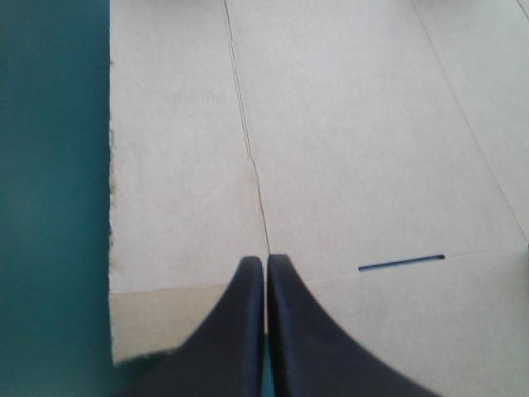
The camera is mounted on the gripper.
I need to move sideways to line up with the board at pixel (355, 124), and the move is 7.4 centimeters to the right.
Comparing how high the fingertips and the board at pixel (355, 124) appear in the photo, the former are lower.
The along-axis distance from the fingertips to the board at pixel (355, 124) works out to 21.2 centimeters.
